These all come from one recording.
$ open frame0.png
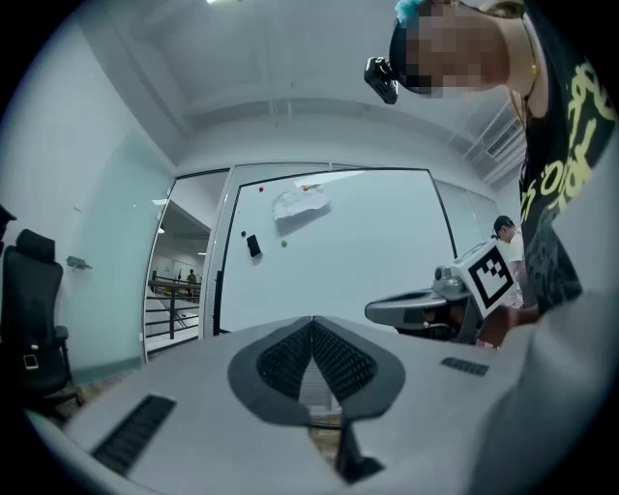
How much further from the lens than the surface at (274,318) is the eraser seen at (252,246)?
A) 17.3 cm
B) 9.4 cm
B)
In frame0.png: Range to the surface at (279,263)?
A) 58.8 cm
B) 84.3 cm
A)
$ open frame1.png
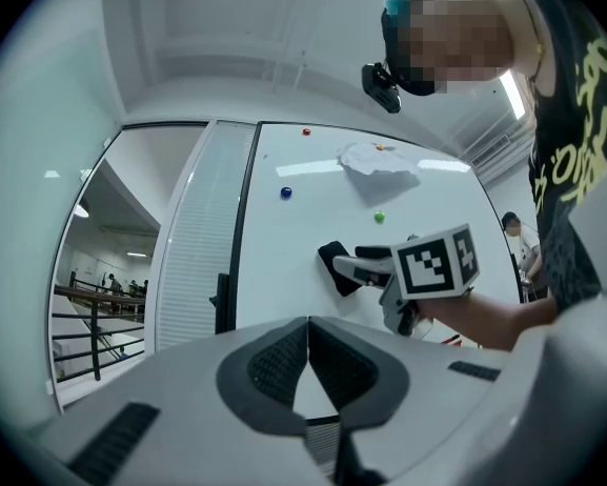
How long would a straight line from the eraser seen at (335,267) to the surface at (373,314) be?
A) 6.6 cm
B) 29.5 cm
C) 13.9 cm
C)
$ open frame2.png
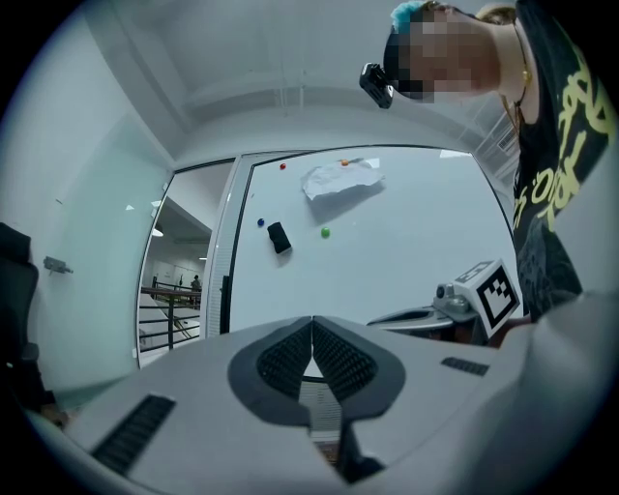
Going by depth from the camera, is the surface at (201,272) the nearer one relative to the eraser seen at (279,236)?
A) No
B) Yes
A)
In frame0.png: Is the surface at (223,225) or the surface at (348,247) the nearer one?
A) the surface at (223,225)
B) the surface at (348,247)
B)
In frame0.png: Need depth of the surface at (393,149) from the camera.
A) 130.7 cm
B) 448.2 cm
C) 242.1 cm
A)
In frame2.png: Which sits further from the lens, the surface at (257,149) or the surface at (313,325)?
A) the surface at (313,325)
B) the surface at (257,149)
B)
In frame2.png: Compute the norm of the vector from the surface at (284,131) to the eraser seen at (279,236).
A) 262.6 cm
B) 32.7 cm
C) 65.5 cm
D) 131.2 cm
D)
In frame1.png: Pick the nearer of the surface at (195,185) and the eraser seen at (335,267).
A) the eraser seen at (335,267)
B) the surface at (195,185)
A)
